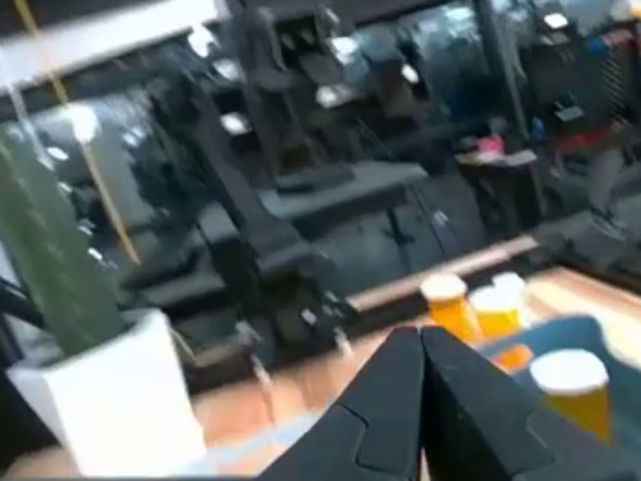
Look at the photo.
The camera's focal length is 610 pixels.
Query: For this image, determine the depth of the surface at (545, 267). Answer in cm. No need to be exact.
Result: Approx. 79 centimetres
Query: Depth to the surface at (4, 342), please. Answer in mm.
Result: Approx. 720 millimetres
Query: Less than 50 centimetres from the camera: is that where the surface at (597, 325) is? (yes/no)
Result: Yes
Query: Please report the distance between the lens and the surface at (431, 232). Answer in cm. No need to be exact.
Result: Approx. 373 centimetres
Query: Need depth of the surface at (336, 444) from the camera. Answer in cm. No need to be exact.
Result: Approx. 6 centimetres
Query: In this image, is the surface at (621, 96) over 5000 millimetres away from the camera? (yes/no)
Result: No
